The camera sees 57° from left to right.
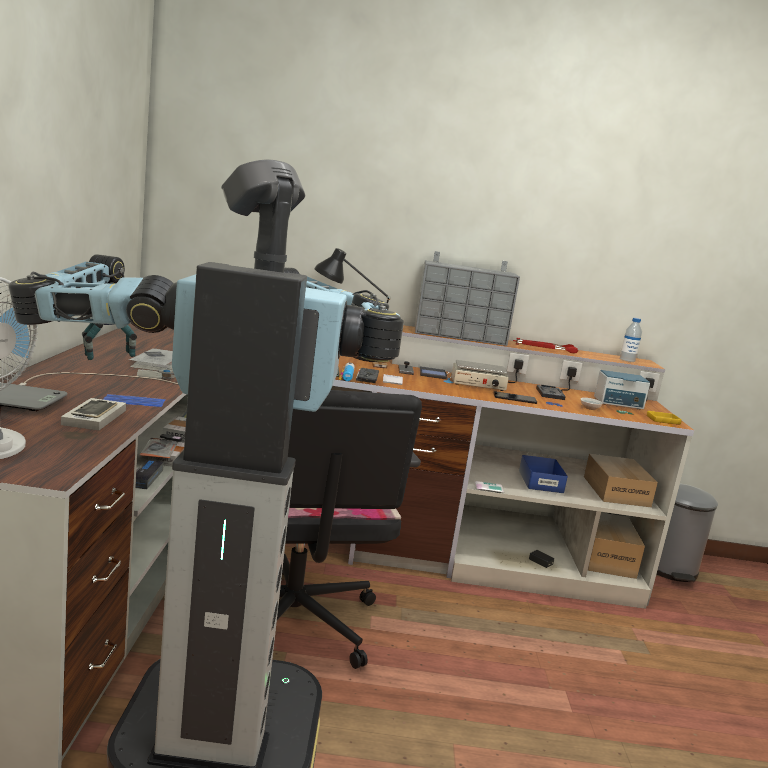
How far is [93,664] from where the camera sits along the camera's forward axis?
1.756 meters

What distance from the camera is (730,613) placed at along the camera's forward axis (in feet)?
9.485

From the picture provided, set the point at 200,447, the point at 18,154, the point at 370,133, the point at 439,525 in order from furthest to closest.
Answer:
the point at 370,133
the point at 439,525
the point at 18,154
the point at 200,447

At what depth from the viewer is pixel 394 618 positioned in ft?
8.278

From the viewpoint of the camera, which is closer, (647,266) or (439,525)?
(439,525)

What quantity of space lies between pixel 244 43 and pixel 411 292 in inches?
48.82

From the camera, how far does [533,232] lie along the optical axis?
307.2 cm

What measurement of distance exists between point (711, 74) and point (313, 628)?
2.674m

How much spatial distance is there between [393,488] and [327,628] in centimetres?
70.6

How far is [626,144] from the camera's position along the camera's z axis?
2.972m

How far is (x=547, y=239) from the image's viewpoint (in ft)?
10.096

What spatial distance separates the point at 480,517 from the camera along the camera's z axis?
10.704ft

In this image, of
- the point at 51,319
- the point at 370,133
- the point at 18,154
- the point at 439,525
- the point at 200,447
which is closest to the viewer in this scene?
the point at 200,447

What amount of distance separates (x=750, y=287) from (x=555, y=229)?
0.900 metres

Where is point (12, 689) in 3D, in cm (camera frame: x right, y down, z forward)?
(-83.4, 68.6, 158.8)

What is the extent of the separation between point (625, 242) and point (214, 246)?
1.799m

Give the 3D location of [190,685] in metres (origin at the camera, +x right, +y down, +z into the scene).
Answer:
(-0.387, 0.603, 1.414)

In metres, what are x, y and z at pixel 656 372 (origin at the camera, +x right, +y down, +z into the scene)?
(1.168, -0.049, 3.030)

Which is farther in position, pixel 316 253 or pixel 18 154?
pixel 316 253

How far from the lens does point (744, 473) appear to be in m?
3.314

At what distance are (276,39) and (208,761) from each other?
2.636m

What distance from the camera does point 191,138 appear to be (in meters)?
3.016

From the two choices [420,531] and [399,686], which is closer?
[399,686]
